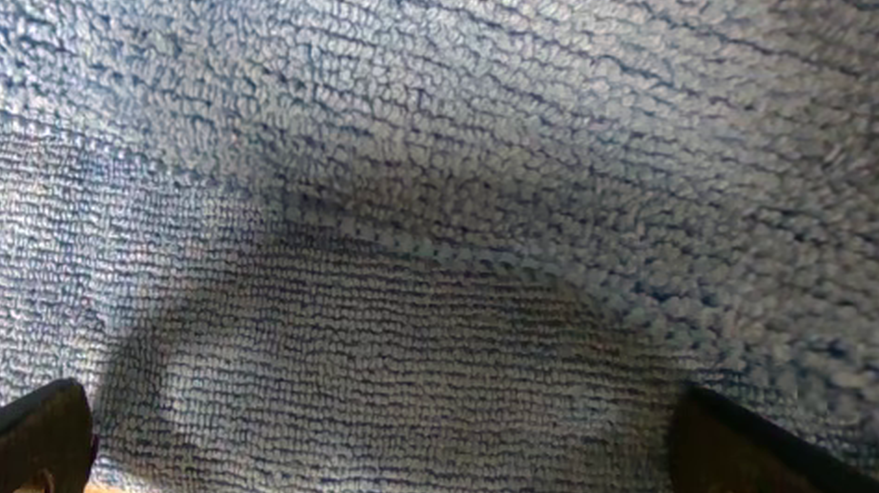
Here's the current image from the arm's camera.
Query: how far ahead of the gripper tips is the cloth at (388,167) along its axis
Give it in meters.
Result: Around 0.021 m.
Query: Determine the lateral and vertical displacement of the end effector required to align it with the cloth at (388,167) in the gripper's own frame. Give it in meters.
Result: Right: 0.002 m, up: 0.037 m.
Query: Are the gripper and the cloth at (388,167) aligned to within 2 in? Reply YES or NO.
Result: YES.
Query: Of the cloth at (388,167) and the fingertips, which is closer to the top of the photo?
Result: The cloth at (388,167).
